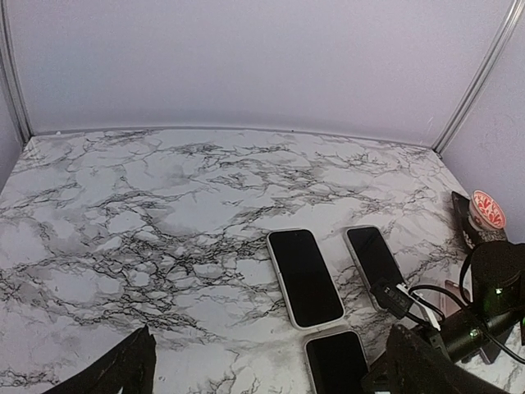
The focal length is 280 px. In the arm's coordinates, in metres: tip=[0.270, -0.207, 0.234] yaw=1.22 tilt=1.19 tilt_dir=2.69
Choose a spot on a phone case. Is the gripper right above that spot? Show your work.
Phone case: pixel (271, 249)
Spot straight below the gripper: (223, 389)
Offset right in the picture ≈ 0.054 m
Offset up in the picture ≈ 0.191 m
Picture right, in the arm's axes = (cos(yaw), sin(yaw)) = (cos(1.22), sin(1.22)) = (0.344, 0.939)
Picture up, in the arm's axes = (-sin(yaw), cos(yaw)) = (-0.939, 0.344)
Move = offset right * picture right + offset up * picture up = 0.054 * (0.344, 0.939) + 0.191 * (-0.939, 0.344) = (-0.161, 0.116) m
Goal = tip + move = (0.270, -0.207) + (-0.161, 0.116) = (0.109, -0.091) m
Distance to move = sqrt((-0.161)^2 + 0.116^2) = 0.198 m
Lined up (within 0.02 m)? 0.198 >= 0.02, so no
